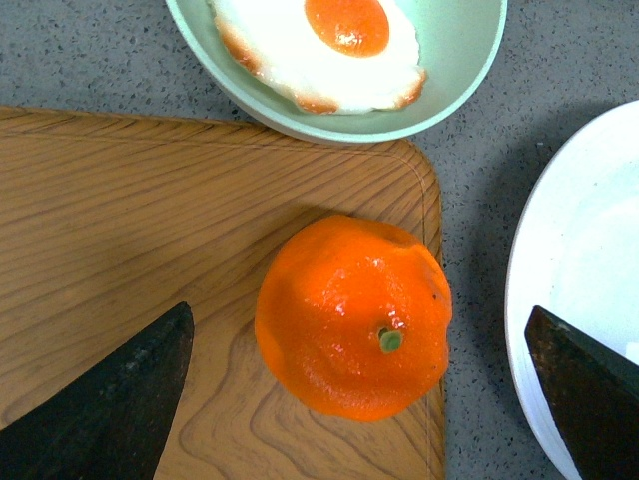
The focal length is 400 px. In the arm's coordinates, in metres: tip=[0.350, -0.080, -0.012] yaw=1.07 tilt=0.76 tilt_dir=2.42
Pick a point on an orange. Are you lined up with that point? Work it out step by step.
Orange: at (351, 315)
Spot straight below the gripper: (336, 319)
Offset right in the image ≈ 0.004 m
Offset up in the image ≈ 0.001 m
Image right, in the arm's axes = (cos(yaw), sin(yaw)) = (cos(1.07), sin(1.07)) = (0.480, 0.877)
Image up, in the arm's axes = (-sin(yaw), cos(yaw)) = (-0.877, 0.480)
Move = offset right × image right + offset up × image up = 0.004 × (0.480, 0.877) + 0.001 × (-0.877, 0.480) = (0.001, 0.004) m
New position = tip + move = (0.350, -0.080) + (0.001, 0.004) = (0.351, -0.076) m
Distance to move = √(0.001² + 0.004²) = 0.004 m
Lined up (within 0.02 m)? 0.004 < 0.02, so yes
